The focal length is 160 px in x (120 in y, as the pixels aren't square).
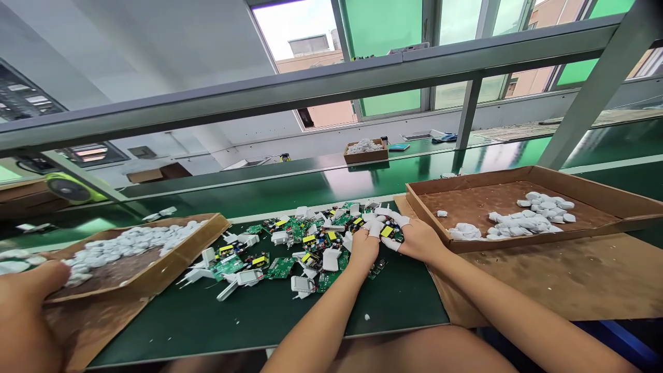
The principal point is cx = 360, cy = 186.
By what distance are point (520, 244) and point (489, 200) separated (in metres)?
0.17

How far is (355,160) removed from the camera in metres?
0.94

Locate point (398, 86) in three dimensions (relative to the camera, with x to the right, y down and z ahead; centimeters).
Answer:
(13.2, -45.7, 55.7)

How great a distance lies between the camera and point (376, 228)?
0.953 ft

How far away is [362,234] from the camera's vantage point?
0.924ft

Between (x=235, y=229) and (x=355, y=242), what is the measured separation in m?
0.49

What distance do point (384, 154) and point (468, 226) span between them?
69.4 cm

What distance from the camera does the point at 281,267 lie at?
339mm

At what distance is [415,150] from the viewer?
40.13 inches

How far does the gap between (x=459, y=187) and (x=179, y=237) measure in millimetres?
892

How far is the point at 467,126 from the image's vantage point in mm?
805

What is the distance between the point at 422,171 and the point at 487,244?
2.94 metres

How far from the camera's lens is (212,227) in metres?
0.48

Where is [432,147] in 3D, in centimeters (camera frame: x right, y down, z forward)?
(46.2, -33.3, 103.5)

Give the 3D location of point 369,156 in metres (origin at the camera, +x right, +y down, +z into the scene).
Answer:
(0.054, -0.227, 0.912)

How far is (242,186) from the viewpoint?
7.379 ft

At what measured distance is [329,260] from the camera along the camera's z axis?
1.011 ft

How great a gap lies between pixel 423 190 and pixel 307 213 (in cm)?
36.3
